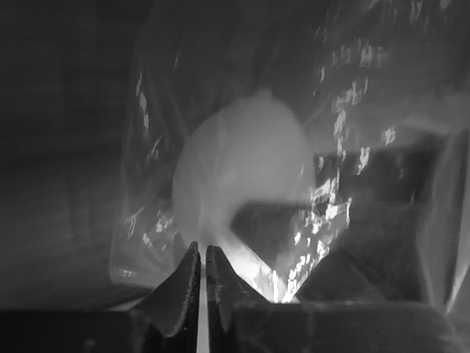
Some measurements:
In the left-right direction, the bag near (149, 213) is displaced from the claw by 3.0 cm left.
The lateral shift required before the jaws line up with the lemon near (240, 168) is 1.5 cm right.
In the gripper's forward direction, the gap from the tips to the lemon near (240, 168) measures 2.5 cm.
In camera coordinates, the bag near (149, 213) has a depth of 18.5 cm.
